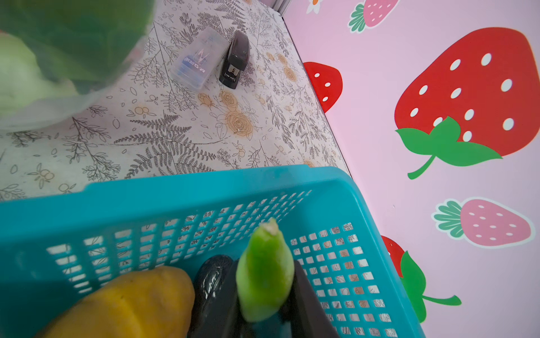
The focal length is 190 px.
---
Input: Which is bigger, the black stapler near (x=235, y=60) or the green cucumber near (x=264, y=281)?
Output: The black stapler.
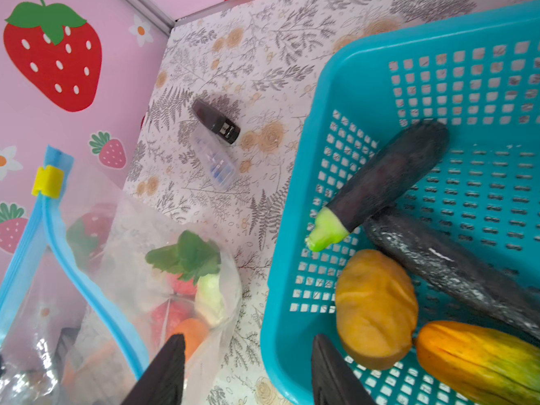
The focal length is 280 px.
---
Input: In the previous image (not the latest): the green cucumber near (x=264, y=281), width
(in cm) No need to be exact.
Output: Approx. 2 centimeters.
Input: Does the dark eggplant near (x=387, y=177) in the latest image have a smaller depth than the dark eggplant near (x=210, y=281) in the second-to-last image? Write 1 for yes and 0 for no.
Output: 0
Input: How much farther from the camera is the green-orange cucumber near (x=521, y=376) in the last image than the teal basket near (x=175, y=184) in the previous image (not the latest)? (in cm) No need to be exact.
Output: 7 centimeters.
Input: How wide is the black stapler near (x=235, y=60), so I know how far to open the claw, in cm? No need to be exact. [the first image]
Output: Approx. 3 centimeters.
